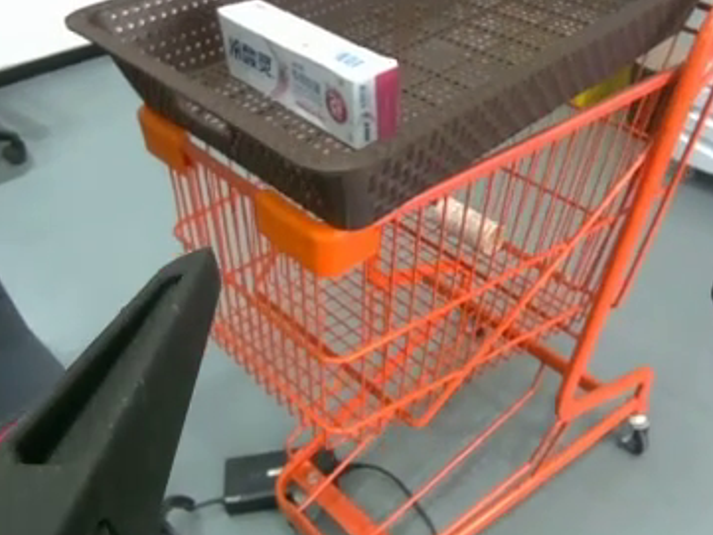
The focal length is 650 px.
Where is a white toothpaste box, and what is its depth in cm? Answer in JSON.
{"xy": [299, 64], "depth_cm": 47.4}
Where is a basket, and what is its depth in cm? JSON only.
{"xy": [510, 18], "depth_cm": 64.1}
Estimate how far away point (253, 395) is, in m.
1.30
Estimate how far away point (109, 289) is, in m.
1.60
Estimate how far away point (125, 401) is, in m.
0.09
